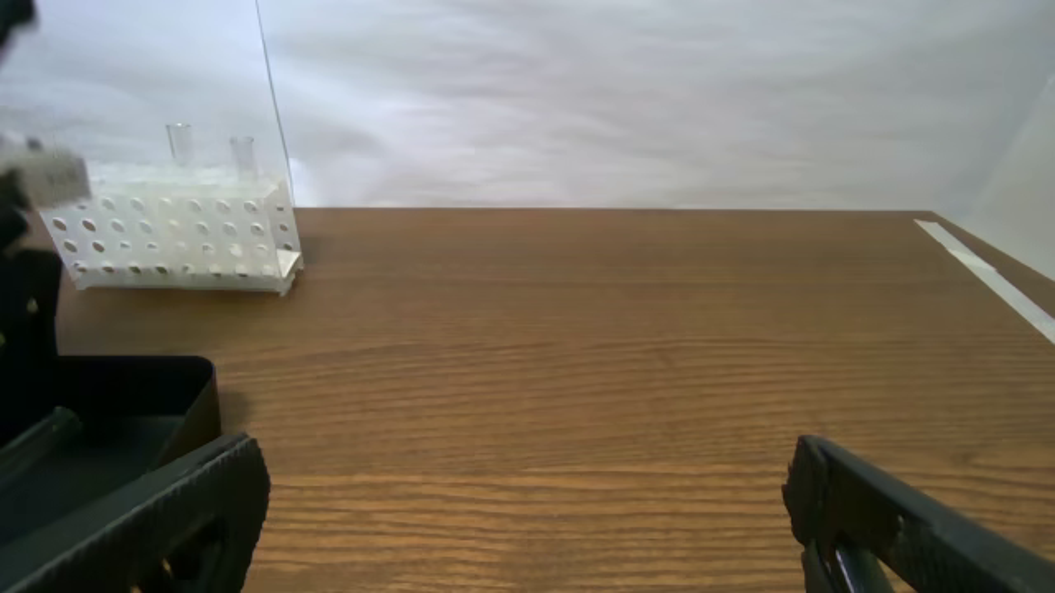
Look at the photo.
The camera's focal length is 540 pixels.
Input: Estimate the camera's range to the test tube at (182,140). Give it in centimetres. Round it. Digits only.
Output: 54
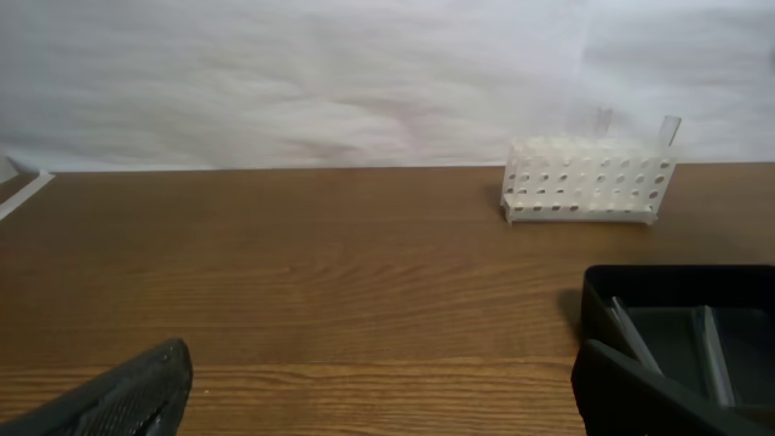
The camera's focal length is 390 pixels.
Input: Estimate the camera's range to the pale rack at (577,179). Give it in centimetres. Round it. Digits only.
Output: 45
